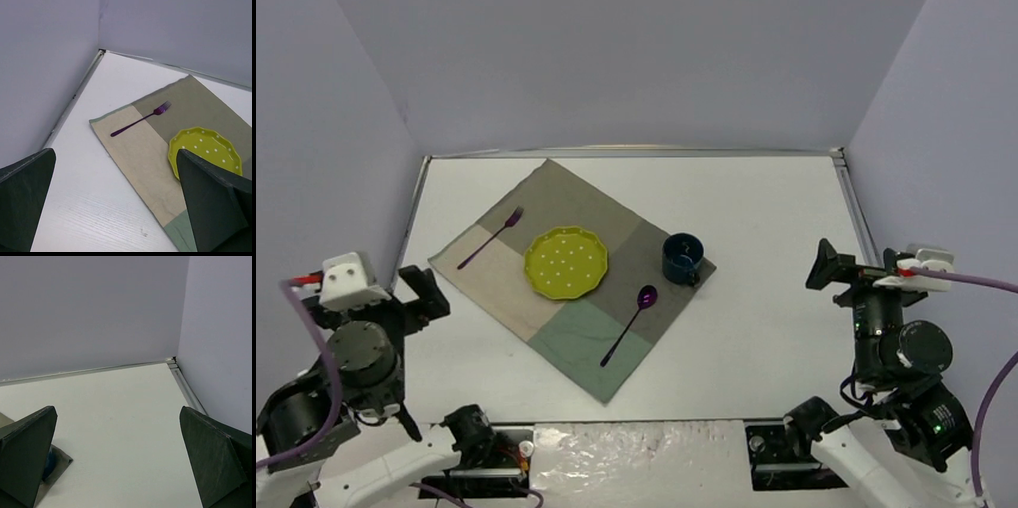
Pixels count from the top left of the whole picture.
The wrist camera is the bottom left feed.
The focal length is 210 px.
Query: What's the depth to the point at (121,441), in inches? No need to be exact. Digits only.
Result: 22
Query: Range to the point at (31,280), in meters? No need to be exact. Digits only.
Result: 0.58
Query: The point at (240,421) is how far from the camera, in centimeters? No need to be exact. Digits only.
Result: 51
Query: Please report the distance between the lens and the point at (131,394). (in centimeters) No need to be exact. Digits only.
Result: 70
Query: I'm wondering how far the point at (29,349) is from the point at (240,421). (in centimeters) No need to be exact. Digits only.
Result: 69
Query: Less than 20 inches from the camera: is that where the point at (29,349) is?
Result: no
